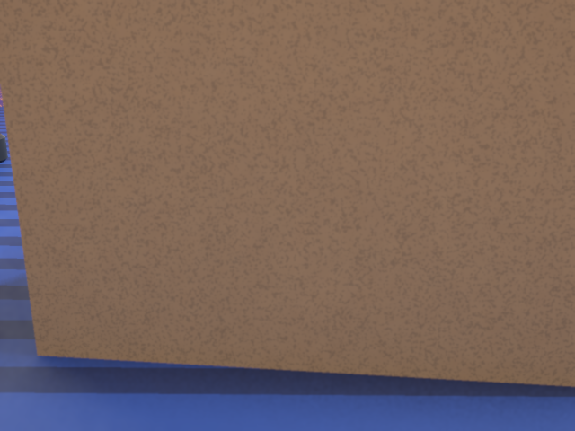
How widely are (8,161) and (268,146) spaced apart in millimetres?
631

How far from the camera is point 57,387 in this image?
25.8 cm

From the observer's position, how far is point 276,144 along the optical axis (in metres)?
0.242

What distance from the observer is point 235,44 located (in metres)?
0.232

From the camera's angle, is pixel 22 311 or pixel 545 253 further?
pixel 22 311

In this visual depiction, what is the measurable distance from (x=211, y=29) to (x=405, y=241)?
0.397ft

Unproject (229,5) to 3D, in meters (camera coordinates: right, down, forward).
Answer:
(-0.023, -0.084, 0.228)

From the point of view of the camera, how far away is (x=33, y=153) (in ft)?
0.834

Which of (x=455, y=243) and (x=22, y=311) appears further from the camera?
(x=22, y=311)

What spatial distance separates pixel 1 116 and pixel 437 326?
122.0 centimetres

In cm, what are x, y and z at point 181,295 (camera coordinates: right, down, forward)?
(-4.9, 3.8, 26.7)

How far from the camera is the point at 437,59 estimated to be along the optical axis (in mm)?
226

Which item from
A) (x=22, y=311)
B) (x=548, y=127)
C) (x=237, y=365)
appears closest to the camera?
(x=548, y=127)

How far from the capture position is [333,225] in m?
0.250

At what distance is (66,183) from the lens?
0.842ft

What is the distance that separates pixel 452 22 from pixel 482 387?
15.9 centimetres

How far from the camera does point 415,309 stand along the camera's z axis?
0.257 metres

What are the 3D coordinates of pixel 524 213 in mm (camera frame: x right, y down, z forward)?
(100, -1, 240)

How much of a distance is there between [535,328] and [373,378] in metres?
0.076

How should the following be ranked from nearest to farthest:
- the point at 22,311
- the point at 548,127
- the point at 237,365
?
the point at 548,127 → the point at 237,365 → the point at 22,311

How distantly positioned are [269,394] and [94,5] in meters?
0.181

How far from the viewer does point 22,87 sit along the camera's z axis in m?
0.246
